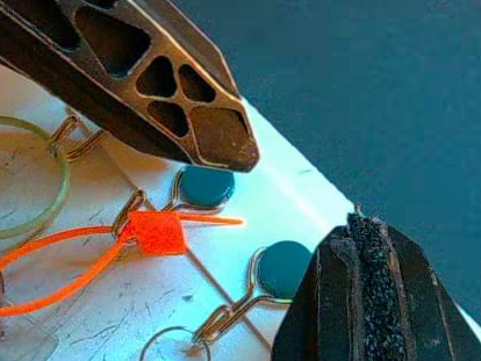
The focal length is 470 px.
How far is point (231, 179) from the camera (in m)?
0.190
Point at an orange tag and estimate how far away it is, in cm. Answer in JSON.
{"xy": [156, 229], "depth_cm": 16.7}
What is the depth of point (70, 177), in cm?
19.2
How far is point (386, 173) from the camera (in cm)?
20.6
